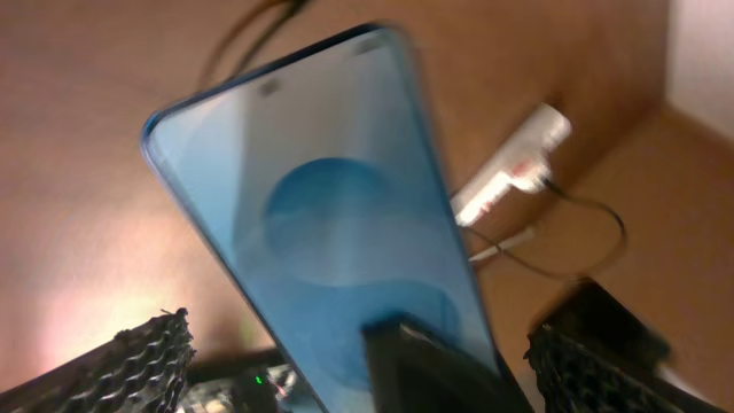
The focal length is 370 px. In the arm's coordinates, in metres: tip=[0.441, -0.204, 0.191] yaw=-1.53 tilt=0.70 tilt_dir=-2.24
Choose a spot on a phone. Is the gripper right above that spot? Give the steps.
Phone: at (291, 158)
Going straight down, the gripper lands at: (302, 239)
Gap right in the picture: about 0.005 m, after correcting for the viewing angle (in raw pixels, the point is left of the landing spot)
Gap up in the picture: about 0.023 m
Picture right, in the arm's axes = (cos(yaw), sin(yaw)) = (cos(-1.53), sin(-1.53)) = (0.041, -0.999)
Picture up, in the arm's axes = (-sin(yaw), cos(yaw)) = (0.999, 0.041)
Move = gap right * picture right + gap up * picture up = 0.005 * (0.041, -0.999) + 0.023 * (0.999, 0.041) = (0.023, -0.004) m
New position = tip + move = (0.441, -0.204) + (0.023, -0.004) = (0.464, -0.208) m
Distance to move = sqrt(0.023^2 + (-0.004)^2) = 0.023 m
Lined up (within 0.02 m)? 0.023 >= 0.02, so no
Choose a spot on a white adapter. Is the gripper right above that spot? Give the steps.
White adapter: at (516, 168)
Going straight down, the gripper lands at: (302, 239)
Gap right in the picture: about 0.337 m
Gap up in the picture: about -0.251 m, after correcting for the viewing angle (in raw pixels, the point is above the landing spot)
Picture right, in the arm's axes = (cos(yaw), sin(yaw)) = (cos(-1.53), sin(-1.53)) = (0.041, -0.999)
Picture up, in the arm's axes = (-sin(yaw), cos(yaw)) = (0.999, 0.041)
Move = gap right * picture right + gap up * picture up = 0.337 * (0.041, -0.999) + (-0.251) * (0.999, 0.041) = (-0.237, -0.347) m
New position = tip + move = (0.441, -0.204) + (-0.237, -0.347) = (0.204, -0.551) m
Distance to move = sqrt((-0.237)^2 + (-0.347)^2) = 0.420 m
Lined up (within 0.02 m)? 0.420 >= 0.02, so no
